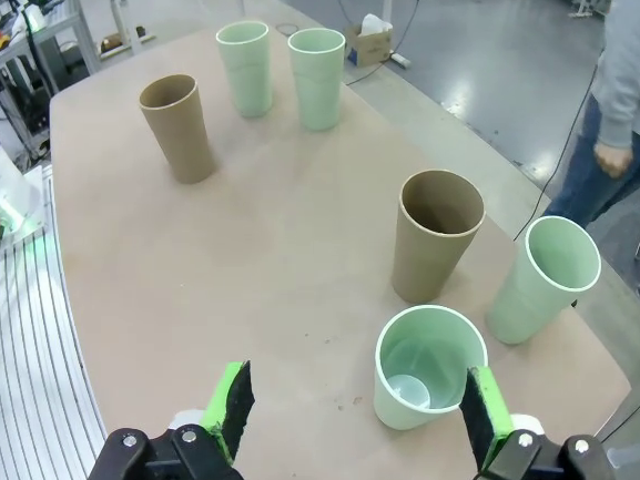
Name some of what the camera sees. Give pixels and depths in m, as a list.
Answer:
- mint cup (426, 364): 0.390 m

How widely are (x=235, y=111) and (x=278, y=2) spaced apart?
3151mm

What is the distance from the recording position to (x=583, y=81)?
2464mm

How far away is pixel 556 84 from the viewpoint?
2.398 metres

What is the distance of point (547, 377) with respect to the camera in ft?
1.365

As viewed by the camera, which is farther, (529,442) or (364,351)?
(364,351)

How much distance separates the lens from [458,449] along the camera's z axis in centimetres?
38.1

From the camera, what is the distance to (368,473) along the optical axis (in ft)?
1.224

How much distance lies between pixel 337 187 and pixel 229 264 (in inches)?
7.93

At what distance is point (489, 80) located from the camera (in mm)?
2390

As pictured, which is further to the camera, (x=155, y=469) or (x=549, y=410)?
(x=549, y=410)

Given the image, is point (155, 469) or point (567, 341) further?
point (567, 341)

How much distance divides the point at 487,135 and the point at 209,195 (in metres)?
1.905

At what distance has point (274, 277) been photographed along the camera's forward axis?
0.517 m

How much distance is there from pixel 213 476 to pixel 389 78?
260.2 cm

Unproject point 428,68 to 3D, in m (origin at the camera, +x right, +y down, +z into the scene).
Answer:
(0.731, -1.174, 2.464)

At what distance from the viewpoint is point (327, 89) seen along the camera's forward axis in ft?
2.000

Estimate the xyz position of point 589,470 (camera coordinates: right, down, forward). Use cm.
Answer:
(6.1, 5.2, 6.4)
